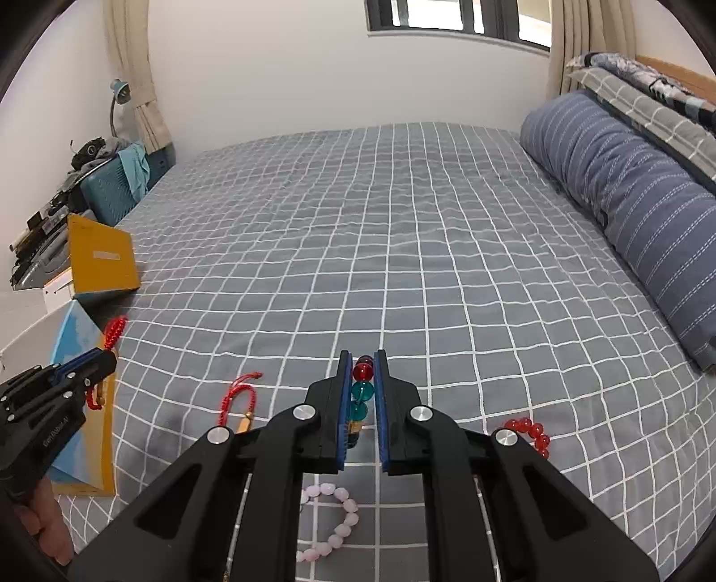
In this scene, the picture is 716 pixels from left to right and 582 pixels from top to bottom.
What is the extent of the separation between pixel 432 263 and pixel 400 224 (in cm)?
12.9

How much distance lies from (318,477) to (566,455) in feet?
0.730

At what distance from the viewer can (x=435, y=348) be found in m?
0.277

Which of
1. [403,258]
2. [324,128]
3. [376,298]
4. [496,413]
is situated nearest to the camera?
[496,413]

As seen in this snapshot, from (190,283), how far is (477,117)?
3.419 ft

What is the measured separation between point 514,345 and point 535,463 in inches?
9.89

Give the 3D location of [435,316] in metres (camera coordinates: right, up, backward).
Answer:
(0.081, -0.029, -0.313)

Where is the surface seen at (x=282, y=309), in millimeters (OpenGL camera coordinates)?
(-106, -22, -341)

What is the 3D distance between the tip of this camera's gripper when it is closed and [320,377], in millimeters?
149

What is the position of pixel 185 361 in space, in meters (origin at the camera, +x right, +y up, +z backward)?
(-0.221, -0.087, -0.280)

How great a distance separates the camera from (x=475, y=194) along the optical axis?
0.562 m

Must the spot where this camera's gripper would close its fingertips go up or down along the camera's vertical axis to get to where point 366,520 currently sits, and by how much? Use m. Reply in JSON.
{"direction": "down", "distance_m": 0.141}

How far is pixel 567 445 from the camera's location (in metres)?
0.173

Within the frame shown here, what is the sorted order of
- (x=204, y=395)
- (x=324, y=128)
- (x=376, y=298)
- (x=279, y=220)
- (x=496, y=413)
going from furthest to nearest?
(x=324, y=128) > (x=279, y=220) > (x=376, y=298) > (x=204, y=395) > (x=496, y=413)

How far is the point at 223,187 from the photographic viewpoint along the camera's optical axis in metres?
0.749

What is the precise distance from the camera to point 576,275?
34.2 cm

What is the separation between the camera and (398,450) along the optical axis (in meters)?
0.064

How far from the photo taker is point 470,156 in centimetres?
70.3

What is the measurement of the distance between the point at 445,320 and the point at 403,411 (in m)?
0.242

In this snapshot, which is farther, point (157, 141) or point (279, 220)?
point (157, 141)

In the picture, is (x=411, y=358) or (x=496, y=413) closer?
(x=496, y=413)

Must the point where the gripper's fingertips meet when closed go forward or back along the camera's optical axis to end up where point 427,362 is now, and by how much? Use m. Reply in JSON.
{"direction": "forward", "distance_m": 0.137}

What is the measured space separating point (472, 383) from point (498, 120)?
101.0cm

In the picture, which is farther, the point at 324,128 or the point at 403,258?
the point at 324,128

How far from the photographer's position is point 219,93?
2.602 ft

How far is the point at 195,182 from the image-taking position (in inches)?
31.68

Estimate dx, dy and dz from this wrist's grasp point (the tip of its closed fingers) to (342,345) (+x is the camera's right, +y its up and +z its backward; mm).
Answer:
(-26, -21, -162)
